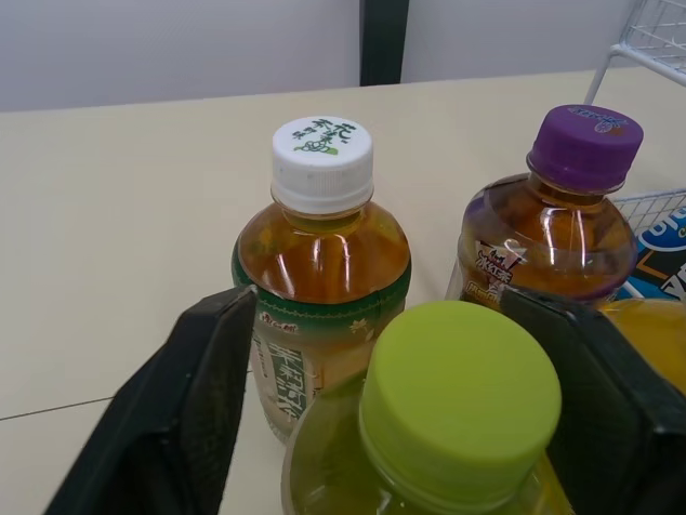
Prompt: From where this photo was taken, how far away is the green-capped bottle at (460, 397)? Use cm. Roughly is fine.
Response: 6 centimetres

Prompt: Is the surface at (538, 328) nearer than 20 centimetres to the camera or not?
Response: yes

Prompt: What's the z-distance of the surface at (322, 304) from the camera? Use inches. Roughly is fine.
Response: 5 inches

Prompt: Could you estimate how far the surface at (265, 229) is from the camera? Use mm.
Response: 140 millimetres

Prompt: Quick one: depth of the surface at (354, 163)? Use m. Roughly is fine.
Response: 0.12 metres

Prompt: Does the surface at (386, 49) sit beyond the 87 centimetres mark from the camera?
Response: no

